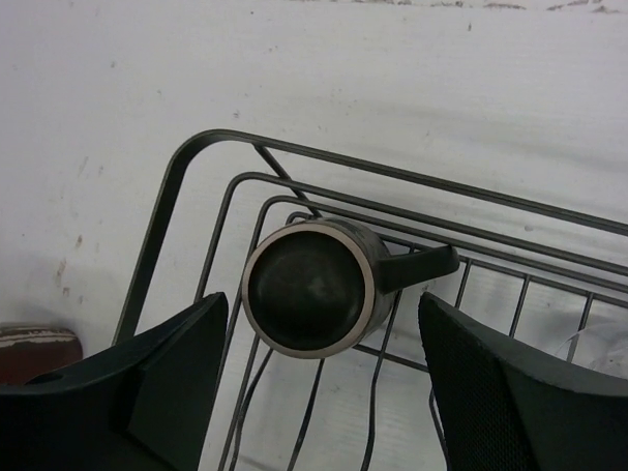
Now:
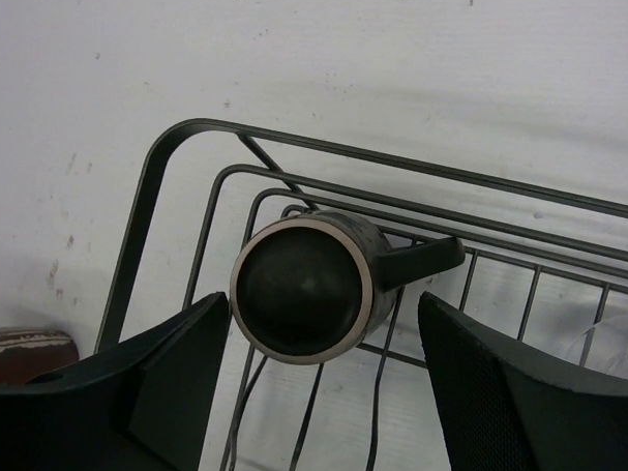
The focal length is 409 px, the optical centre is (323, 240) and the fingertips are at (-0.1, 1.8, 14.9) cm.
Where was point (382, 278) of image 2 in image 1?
[382, 282]
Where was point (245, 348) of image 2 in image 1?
[247, 349]
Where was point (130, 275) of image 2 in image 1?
[147, 277]
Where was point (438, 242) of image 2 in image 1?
[434, 250]
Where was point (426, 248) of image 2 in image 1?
[424, 255]
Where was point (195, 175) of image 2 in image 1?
[206, 181]
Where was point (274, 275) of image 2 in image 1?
[283, 276]
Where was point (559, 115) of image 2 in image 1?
[549, 135]
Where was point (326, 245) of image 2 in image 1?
[332, 248]
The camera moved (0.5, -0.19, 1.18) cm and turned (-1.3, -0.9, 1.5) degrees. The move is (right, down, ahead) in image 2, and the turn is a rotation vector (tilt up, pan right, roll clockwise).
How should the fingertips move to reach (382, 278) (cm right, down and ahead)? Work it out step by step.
In image 1: (382, 282)
Lens distortion: small
Without the rotation = (382, 282) rotated by (1.3, 0.9, -1.5) degrees = (389, 271)
Disparity in x = 389 - 382 = 7 px, too small to triangulate
Estimated depth ≈ 14.6 cm
Right of the camera = (x - centre x) · depth / focal length = (382 - 323) · 14.6 / 409 = 2.1 cm
Down from the camera = (y - centre y) · depth / focal length = (278 - 240) · 14.6 / 409 = 1.4 cm
Offset = (right, down, depth) - fingertips = (2.1, 1.4, 14.6) - (-0.1, 1.8, 14.9) = (2.2, -0.4, -0.3) cm
Is that point where the fingertips would close? maybe
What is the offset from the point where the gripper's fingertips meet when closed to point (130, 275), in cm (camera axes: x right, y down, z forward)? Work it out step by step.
In image 1: (147, 277)
Lens distortion: small
Without the rotation = (147, 277) rotated by (1.3, 0.9, -1.5) degrees = (156, 272)
Disparity in x = 156 - 130 = 26 px
Pixels from centre = 156 - 323 = -167 px
Depth = (focal length · move right - pixels from centre · move ahead) / disparity = (409 · 0.5 - (-167) · 1.18) / 26 = (204.5 - (-197.06)) / 26 = 401.56 / 26 = 15.4 cm
Right of the camera = (x - centre x) · depth / focal length = (130 - 323) · 15.4 / 409 = -7.3 cm
Down from the camera = (y - centre y) · depth / focal length = (275 - 240) · 15.4 / 409 = 1.3 cm
Offset = (right, down, depth) - fingertips = (-7.3, 1.3, 15.4) - (-0.1, 1.8, 14.9) = (-7.2, -0.5, 0.5) cm
Is that point where the fingertips would close? no
